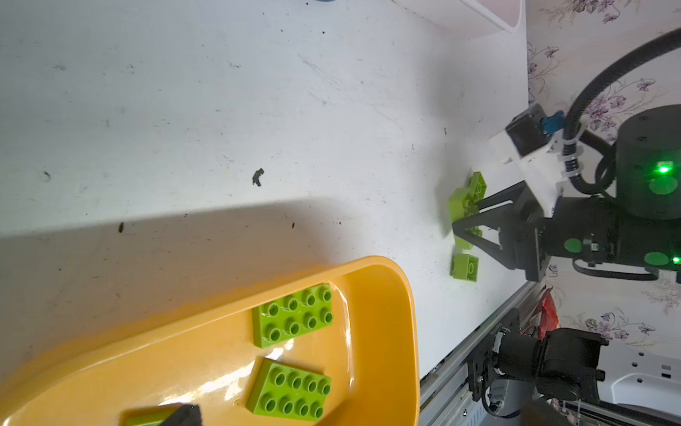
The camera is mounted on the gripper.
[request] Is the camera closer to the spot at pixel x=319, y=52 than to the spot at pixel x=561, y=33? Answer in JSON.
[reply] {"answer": true}
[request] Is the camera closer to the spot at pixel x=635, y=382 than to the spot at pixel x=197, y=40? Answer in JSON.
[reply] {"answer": false}
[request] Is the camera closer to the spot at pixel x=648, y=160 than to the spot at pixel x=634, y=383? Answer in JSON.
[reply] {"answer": true}
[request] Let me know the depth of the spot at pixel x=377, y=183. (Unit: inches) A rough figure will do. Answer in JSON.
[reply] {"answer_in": 13}
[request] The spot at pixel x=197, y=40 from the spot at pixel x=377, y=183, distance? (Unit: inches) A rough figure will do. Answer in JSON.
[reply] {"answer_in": 7}
